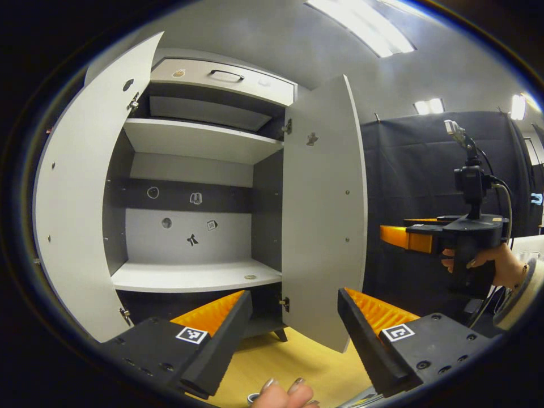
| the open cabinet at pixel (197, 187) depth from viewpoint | 66.2 centimetres |
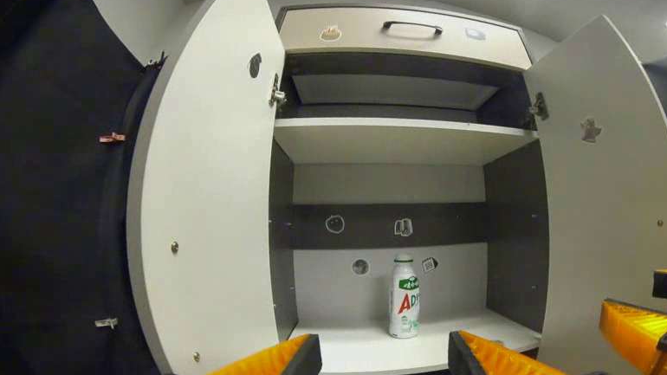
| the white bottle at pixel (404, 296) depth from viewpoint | 50.0 centimetres |
